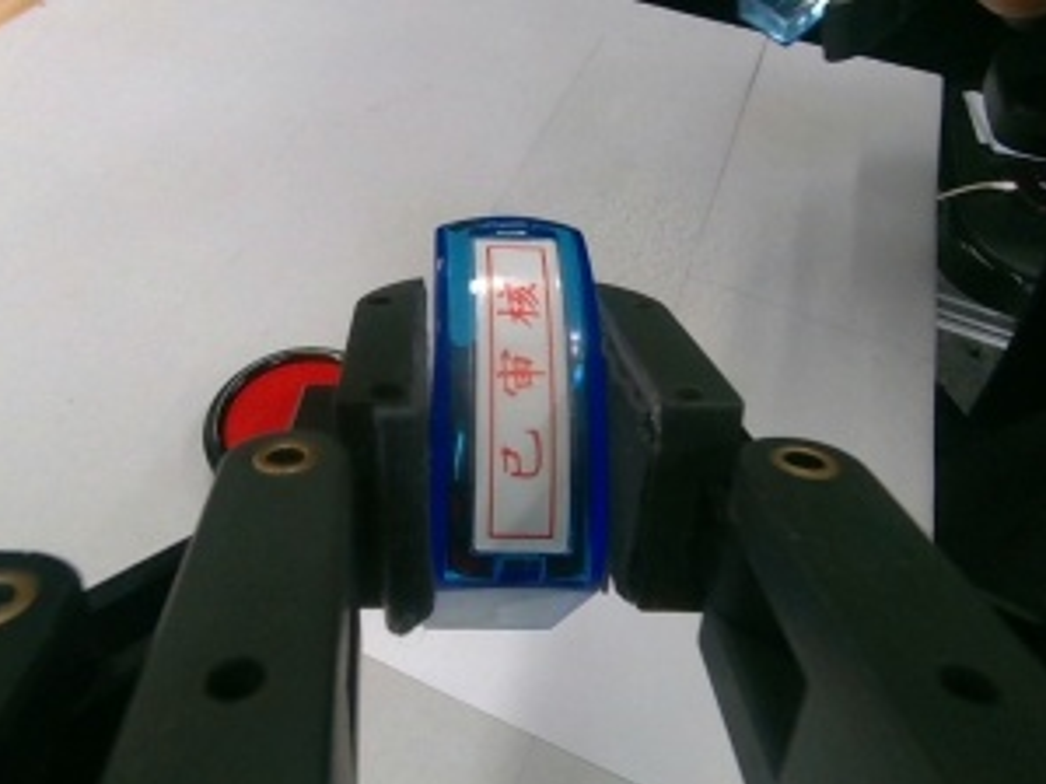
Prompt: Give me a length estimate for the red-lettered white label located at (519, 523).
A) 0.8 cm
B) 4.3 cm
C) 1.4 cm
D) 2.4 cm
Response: B

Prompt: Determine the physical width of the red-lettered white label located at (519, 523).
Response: 1.1 cm

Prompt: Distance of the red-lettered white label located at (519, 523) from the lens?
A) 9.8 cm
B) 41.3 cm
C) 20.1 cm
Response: A

